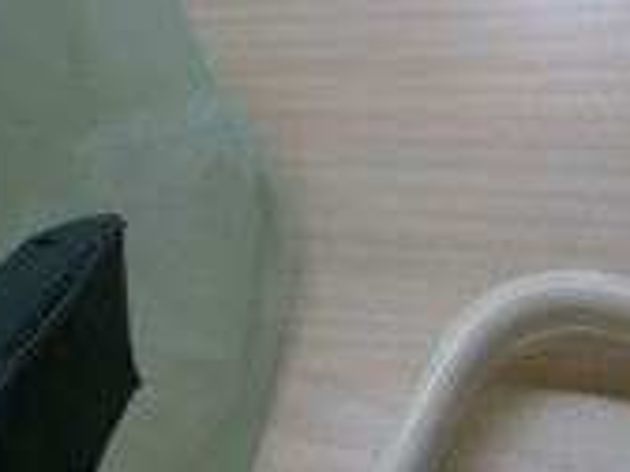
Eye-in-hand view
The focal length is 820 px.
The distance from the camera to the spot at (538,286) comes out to 16.7 centimetres.
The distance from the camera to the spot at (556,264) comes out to 18.9 centimetres.
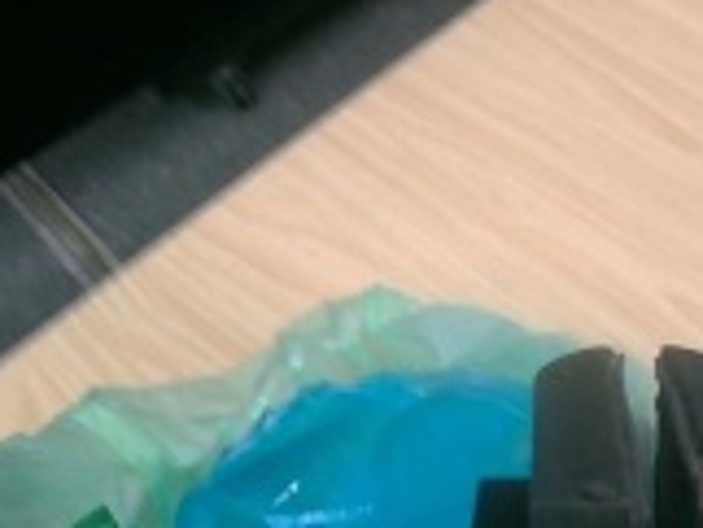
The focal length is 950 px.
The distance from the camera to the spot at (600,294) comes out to 30.6 centimetres.
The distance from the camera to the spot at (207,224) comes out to 37.8 centimetres.
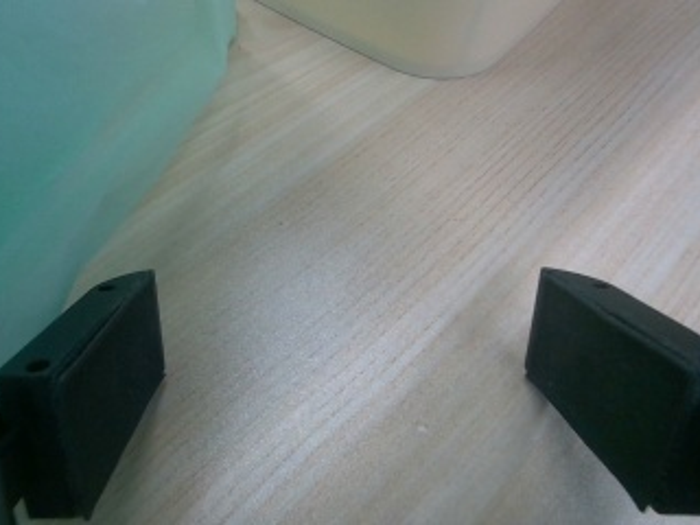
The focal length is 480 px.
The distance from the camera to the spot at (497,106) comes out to 15.0 centimetres.
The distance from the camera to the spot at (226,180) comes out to 12.8 centimetres.
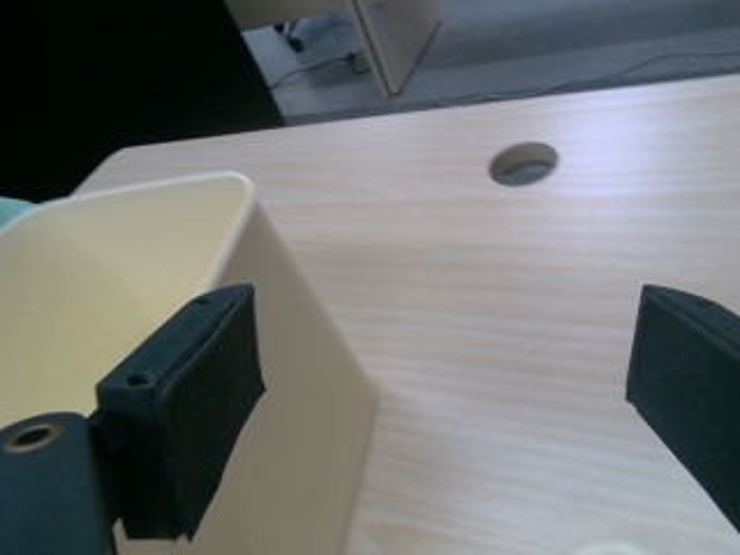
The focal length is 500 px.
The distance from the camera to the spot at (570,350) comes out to 25.5 centimetres.
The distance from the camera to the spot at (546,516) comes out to 21.1 centimetres.
